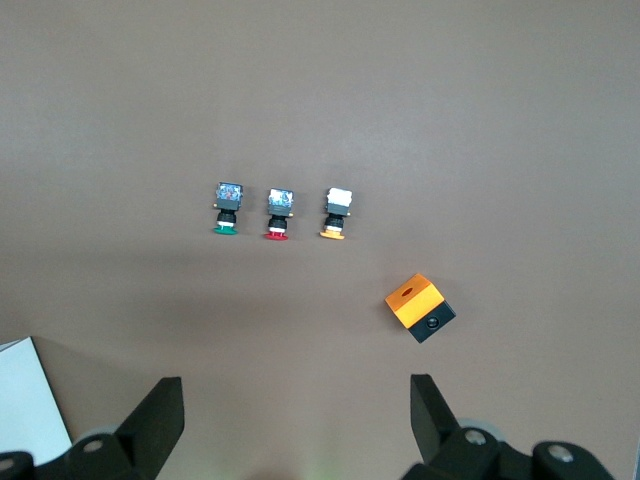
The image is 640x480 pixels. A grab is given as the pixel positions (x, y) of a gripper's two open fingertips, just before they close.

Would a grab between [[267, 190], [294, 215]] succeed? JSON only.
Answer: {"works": true}

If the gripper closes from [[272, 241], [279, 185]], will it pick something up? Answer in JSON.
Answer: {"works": true}

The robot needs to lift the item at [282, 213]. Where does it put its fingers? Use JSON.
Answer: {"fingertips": [[263, 212], [297, 215]]}

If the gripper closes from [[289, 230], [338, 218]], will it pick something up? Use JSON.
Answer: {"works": false, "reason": "finger_hits_object"}

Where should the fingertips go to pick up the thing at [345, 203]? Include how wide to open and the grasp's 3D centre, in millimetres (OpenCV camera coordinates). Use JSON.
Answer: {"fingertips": [[320, 210], [352, 215]], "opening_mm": 52, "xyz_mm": [22, -45, 617]}

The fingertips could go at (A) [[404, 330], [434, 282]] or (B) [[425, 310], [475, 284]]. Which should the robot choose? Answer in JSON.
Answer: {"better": "A", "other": "finger_hits_object"}

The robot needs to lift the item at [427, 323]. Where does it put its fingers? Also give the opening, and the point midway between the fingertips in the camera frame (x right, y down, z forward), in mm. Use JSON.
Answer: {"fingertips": [[397, 326], [443, 290]], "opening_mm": 90, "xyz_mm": [152, 104, 603]}

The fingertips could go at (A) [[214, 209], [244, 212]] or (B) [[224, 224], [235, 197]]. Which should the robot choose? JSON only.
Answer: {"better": "A", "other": "too_narrow"}

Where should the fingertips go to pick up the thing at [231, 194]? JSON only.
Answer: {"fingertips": [[211, 206], [246, 211]]}

